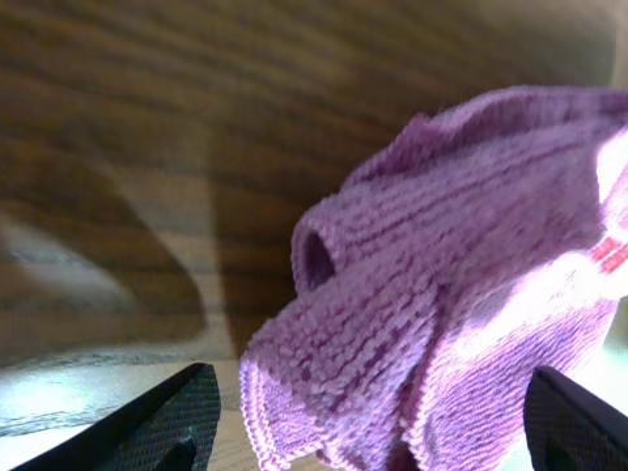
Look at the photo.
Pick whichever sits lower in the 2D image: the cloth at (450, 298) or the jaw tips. In the 2D image, the jaw tips appear lower than the cloth at (450, 298).
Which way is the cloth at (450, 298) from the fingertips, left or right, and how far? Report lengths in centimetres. Close to 1.7 centimetres to the right.
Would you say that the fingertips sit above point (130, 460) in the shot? Yes.
